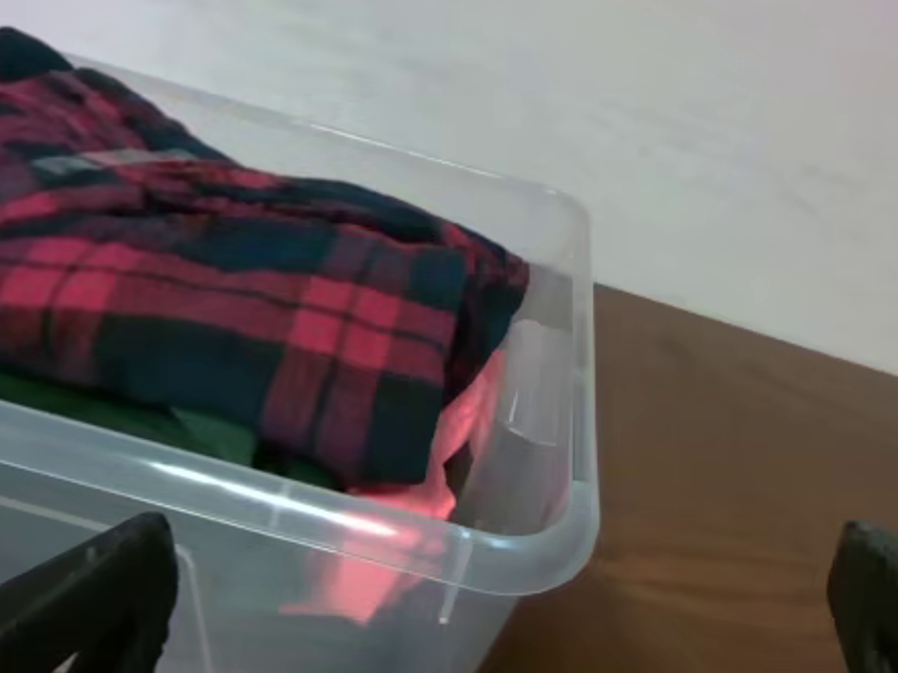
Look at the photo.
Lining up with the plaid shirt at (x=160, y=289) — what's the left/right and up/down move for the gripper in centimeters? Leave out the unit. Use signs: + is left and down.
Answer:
[10.0, -0.1]
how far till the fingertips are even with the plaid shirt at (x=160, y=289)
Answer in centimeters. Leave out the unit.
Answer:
10.8
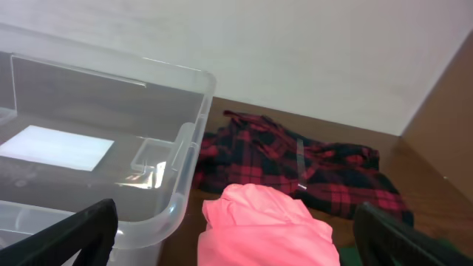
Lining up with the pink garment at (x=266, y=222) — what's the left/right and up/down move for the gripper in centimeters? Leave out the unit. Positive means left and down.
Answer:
[-3.4, 12.8]
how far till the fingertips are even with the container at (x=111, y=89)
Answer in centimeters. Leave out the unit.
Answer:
27.7
